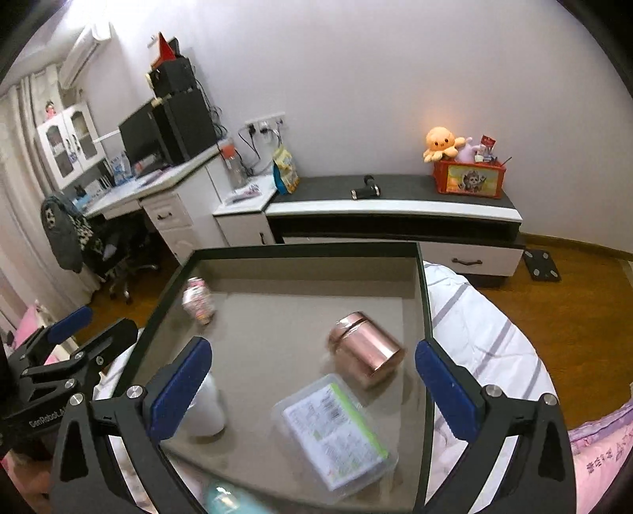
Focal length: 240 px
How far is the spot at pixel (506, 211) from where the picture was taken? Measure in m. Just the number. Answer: 0.778
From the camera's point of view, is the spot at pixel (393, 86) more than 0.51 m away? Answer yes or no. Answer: yes
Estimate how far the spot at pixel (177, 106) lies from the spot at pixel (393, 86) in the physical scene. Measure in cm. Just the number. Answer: 103.5
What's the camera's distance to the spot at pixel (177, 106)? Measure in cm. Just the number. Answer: 86.0
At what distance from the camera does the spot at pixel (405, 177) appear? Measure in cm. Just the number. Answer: 111.2
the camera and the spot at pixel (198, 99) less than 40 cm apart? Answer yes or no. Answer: no
